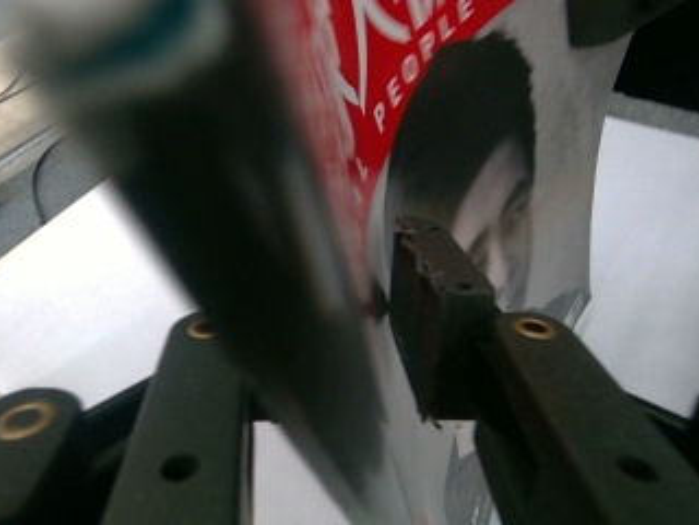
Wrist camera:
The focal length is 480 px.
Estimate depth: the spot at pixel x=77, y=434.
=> 58 mm
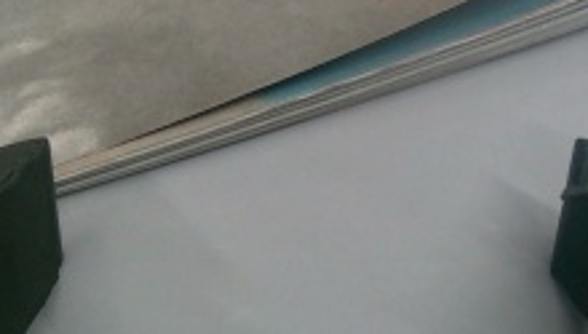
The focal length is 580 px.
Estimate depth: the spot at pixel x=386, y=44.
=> 119 mm
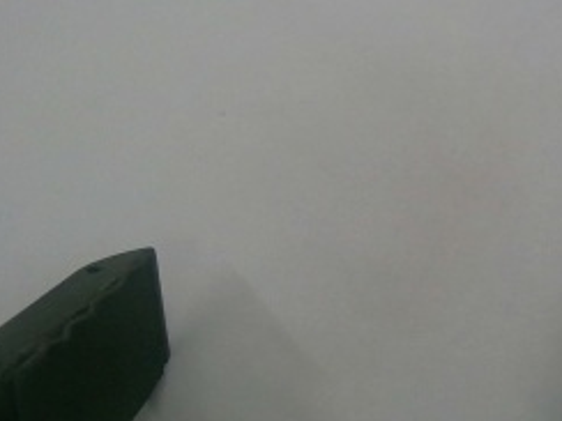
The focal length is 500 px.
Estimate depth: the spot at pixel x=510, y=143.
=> 116 mm
